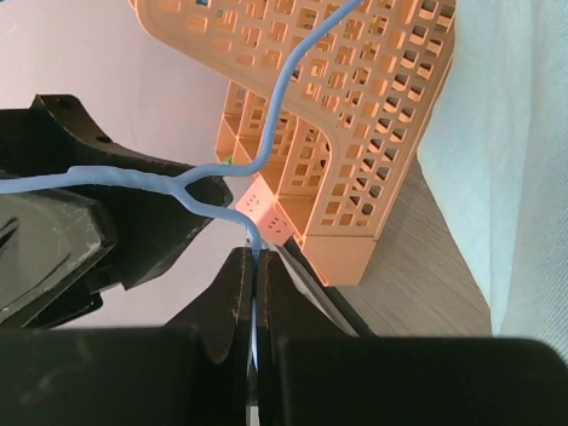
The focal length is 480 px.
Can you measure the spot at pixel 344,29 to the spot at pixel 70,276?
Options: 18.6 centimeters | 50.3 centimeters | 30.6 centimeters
30.6 centimeters
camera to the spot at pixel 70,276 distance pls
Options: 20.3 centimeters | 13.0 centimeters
13.0 centimeters
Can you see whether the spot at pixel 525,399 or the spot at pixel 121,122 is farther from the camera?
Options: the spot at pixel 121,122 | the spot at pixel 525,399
the spot at pixel 121,122
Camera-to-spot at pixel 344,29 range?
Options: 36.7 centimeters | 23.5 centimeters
36.7 centimeters
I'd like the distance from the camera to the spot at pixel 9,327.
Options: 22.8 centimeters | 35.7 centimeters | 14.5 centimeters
14.5 centimeters
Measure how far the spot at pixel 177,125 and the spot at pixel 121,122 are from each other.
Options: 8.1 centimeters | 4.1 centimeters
8.1 centimeters
